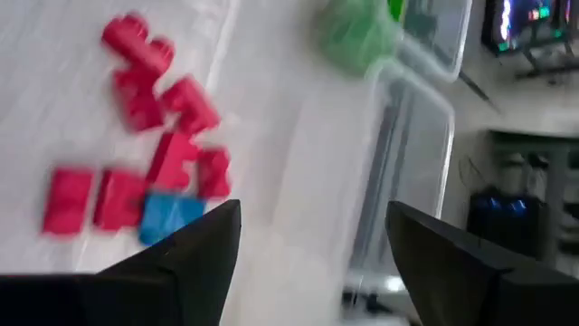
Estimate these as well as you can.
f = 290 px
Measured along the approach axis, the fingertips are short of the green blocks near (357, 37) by 36.4 centimetres.
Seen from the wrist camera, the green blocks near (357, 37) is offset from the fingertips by 9.0 centimetres to the right.
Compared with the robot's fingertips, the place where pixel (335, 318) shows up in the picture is lower.
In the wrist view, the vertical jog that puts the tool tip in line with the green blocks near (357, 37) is 7.8 centimetres up.
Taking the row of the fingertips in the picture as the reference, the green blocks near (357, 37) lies above it.
